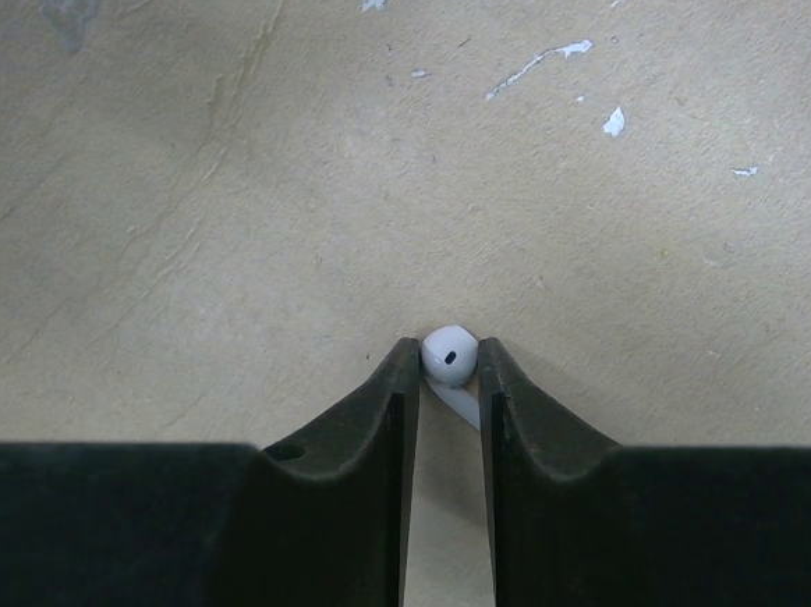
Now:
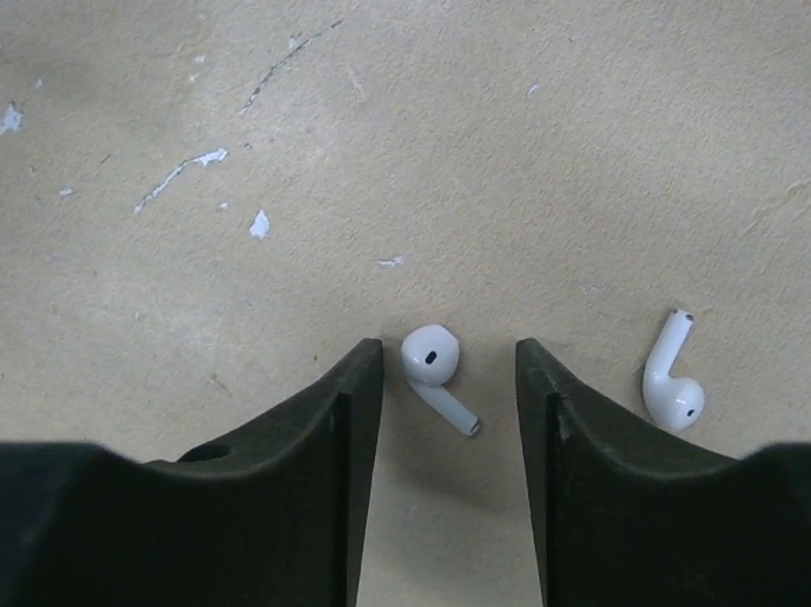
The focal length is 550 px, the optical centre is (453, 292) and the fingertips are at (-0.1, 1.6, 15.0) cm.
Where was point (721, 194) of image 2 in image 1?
out of view
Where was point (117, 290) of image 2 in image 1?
[454, 179]
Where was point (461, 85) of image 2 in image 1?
out of view
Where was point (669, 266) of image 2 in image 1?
out of view
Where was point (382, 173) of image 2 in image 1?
[751, 78]
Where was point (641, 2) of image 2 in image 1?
out of view
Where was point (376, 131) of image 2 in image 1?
[752, 33]
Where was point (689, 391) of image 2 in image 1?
out of view
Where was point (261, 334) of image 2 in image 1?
[598, 237]
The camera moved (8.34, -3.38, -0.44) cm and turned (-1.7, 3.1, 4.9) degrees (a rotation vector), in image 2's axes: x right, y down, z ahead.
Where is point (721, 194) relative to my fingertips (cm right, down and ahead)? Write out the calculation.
Same point in image 1: out of view, so can't triangulate
Depth by eye ≈ 14.8 cm
Right of the camera = (x − centre x) × depth ÷ focal length = (721 − 453) × 14.8 ÷ 550 = 7.2 cm
Down from the camera = (y − centre y) × depth ÷ focal length = (194 − 292) × 14.8 ÷ 550 = -2.6 cm
Offset = (right, down, depth) − fingertips = (7.2, -2.6, 14.8) − (-0.1, 1.6, 15.0) = (7.3, -4.2, -0.2) cm
Between the fingers? no
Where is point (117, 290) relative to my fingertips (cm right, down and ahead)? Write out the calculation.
Same point in image 1: (454, 179)
Lens distortion: small
Without the rotation = (454, 179) rotated by (1.7, -3.1, -4.9) degrees = (414, 163)
Parallax in x = 414 − 117 = 297 px
Pixels from centre = 414 − 453 = -39 px
Depth = (focal length × move right − pixels from centre × move ahead) ÷ parallax = (550 × 8.34 − (-39) × (-0.44)) ÷ 297 = (4587 − 17.16) ÷ 297 = 4569.84 ÷ 297 = 15.4 cm
Right of the camera = (x − centre x) × depth ÷ focal length = (117 − 453) × 15.4 ÷ 550 = -9.4 cm
Down from the camera = (y − centre y) × depth ÷ focal length = (290 − 292) × 15.4 ÷ 550 = -0.1 cm
Offset = (right, down, depth) − fingertips = (-9.4, -0.1, 15.4) − (-0.1, 1.6, 15.0) = (-9.3, -1.7, 0.4) cm
Between the fingers? no
